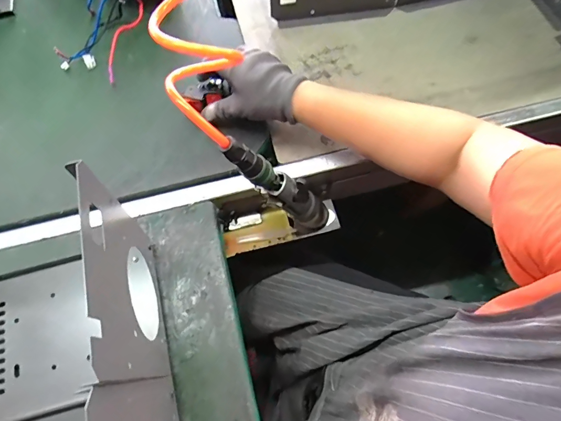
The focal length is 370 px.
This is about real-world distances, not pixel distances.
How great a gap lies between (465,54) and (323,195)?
11.25 inches

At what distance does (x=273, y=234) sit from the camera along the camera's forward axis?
50.8 centimetres

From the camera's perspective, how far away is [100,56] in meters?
0.519

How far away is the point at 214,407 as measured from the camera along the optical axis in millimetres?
368

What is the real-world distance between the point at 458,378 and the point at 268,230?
0.952 feet

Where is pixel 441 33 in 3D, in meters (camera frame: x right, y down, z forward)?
(0.232, -0.257, 0.553)

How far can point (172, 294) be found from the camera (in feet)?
1.351

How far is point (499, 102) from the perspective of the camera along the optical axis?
20.06 inches

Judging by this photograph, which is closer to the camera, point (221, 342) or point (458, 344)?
point (458, 344)

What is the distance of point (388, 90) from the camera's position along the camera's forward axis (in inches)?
20.62

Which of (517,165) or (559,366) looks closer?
(559,366)

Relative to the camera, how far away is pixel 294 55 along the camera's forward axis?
53.5 centimetres

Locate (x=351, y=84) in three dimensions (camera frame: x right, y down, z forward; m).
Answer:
(0.099, -0.176, 0.525)

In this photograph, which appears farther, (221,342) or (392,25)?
(392,25)

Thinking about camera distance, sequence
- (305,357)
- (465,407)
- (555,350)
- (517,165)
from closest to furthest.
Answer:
1. (555,350)
2. (465,407)
3. (517,165)
4. (305,357)

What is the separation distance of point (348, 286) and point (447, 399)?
281 mm

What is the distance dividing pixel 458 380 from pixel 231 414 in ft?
0.702

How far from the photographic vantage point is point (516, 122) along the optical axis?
1.601ft

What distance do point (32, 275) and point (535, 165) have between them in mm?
490

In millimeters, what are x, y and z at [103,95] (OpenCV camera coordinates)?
(-256, -165, 518)

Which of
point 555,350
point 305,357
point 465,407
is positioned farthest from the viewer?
point 305,357

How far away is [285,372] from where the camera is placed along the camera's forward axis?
1.823 ft

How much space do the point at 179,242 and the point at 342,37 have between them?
371mm
